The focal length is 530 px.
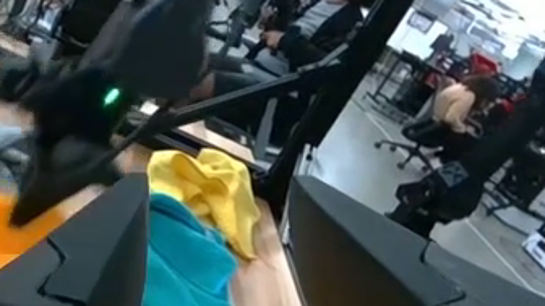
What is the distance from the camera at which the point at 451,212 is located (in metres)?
0.90

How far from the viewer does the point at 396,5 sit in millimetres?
735

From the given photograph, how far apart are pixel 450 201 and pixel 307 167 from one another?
242 millimetres

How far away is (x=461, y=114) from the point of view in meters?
4.47

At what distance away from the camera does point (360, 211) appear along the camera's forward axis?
0.298 feet

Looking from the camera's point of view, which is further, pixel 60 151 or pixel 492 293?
pixel 60 151

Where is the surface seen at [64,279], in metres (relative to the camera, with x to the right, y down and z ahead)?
(-0.025, 0.015, 0.061)

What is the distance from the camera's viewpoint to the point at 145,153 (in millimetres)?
760

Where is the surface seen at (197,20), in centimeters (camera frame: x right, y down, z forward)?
(-5.5, -9.7, 37.6)

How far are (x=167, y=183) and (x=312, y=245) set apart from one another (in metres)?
0.56

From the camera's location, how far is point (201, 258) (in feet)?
1.86

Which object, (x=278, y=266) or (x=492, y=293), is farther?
(x=278, y=266)

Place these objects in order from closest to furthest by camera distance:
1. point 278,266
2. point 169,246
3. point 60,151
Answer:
point 60,151 < point 169,246 < point 278,266

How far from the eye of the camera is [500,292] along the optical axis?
0.07 metres

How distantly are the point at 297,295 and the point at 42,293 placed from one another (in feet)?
2.05

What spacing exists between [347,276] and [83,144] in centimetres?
31.4

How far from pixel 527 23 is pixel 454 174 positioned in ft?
14.15

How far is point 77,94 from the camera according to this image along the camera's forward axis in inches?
13.81

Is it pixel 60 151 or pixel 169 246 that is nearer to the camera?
pixel 60 151

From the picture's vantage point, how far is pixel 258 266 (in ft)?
2.18

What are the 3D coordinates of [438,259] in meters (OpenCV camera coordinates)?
(0.021, 0.014, 0.076)

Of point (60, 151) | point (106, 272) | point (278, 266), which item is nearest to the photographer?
point (106, 272)
